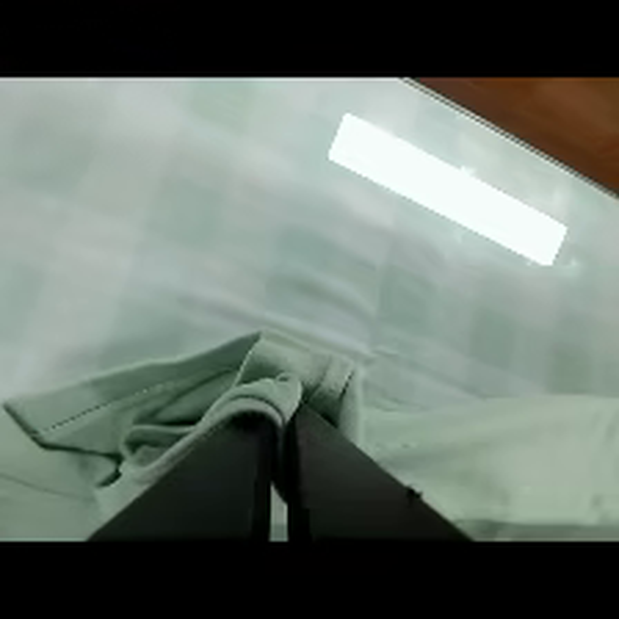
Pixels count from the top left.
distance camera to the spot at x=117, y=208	14.0 in
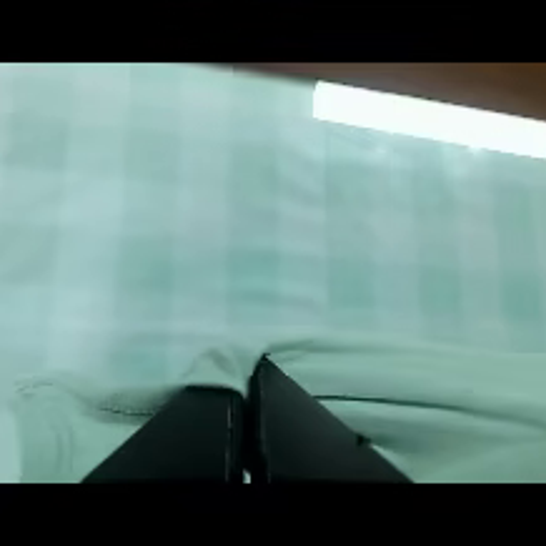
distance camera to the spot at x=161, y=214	16.4 in
